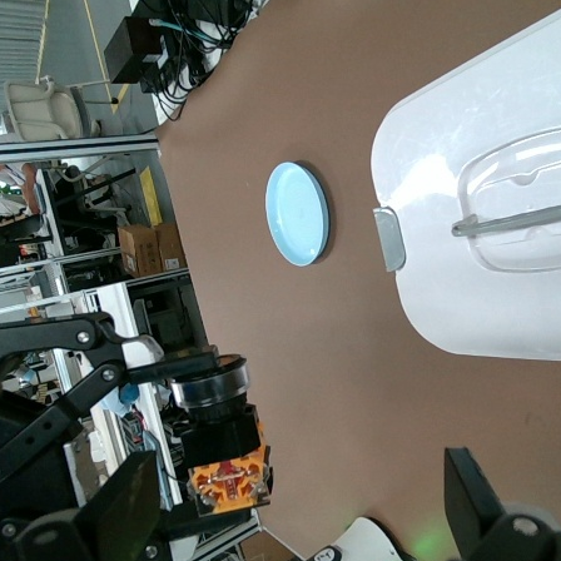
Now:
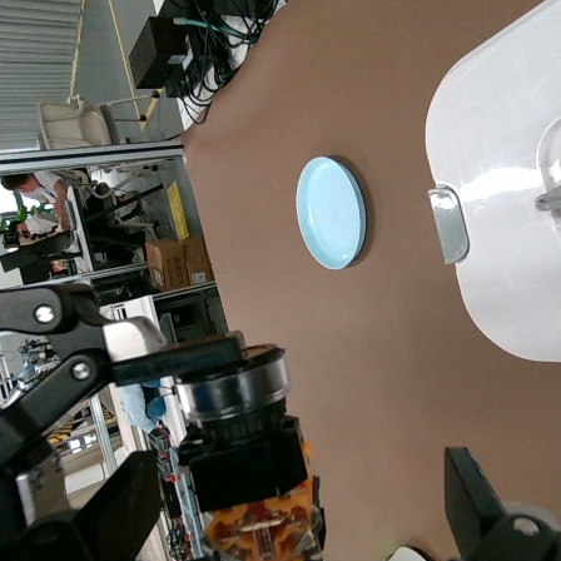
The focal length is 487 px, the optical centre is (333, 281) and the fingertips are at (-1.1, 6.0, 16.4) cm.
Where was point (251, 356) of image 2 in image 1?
[222, 364]
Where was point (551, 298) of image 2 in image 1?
[467, 304]
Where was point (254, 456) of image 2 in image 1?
[224, 431]
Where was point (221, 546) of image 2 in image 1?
[201, 491]
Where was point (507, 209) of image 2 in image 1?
[434, 230]
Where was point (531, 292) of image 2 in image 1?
[452, 298]
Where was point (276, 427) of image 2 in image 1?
[239, 412]
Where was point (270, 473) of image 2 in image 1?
[235, 443]
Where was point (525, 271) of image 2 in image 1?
[448, 280]
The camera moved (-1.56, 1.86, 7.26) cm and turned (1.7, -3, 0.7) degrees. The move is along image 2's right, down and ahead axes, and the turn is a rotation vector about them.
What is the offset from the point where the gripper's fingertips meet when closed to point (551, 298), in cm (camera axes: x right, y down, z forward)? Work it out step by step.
Same point in image 1: (467, 304)
Lens distortion: small
Without the rotation = (467, 304) rotated by (-1.7, 3, -0.7) degrees = (495, 317)
Parallax in x = 495 - 551 = -56 px
Pixels from centre = 495 - 333 = 162 px
Depth = (focal length × move right - pixels from centre × move ahead) / parallax = (487 × (-1.56) - 162 × 7.26) / (-56) = (-759.72 - 1176.12) / (-56) = -1935.84 / (-56) = 34.6 cm
Right of the camera = (x - centre x) × depth / focal length = (551 - 333) × 34.6 / 487 = 15.5 cm
Down from the camera = (y - centre y) × depth / focal length = (298 - 281) × 34.6 / 487 = 1.2 cm
Offset = (right, down, depth) - fingertips = (15.5, 1.2, 34.6) - (-1.1, 6.0, 16.4) = (16.6, -4.8, 18.2) cm
If I closed now, would that point be between the fingertips? no
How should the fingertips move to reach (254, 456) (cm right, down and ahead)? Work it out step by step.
Same point in image 1: (224, 431)
Lens distortion: small
Without the rotation = (224, 431) rotated by (-1.7, 3, -0.7) degrees = (251, 447)
Parallax in y = 447 - 456 = -9 px, too small to triangulate
Depth by eye ≈ 14.6 cm
Right of the camera = (x - centre x) × depth / focal length = (254 - 333) × 14.6 / 487 = -2.4 cm
Down from the camera = (y - centre y) × depth / focal length = (456 - 281) × 14.6 / 487 = 5.2 cm
Offset = (right, down, depth) - fingertips = (-2.4, 5.2, 14.6) - (-1.1, 6.0, 16.4) = (-1.3, -0.8, -1.8) cm
If I closed now, would that point be between the fingertips? yes
